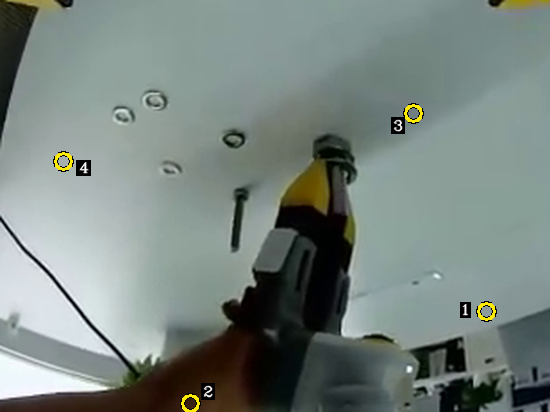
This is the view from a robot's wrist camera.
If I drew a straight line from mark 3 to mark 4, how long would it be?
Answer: Around 33.0 centimeters
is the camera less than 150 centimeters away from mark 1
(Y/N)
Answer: Y
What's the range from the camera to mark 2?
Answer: Around 19.0 centimeters
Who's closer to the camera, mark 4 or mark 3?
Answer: Mark 3
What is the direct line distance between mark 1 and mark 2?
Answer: Around 80.2 centimeters
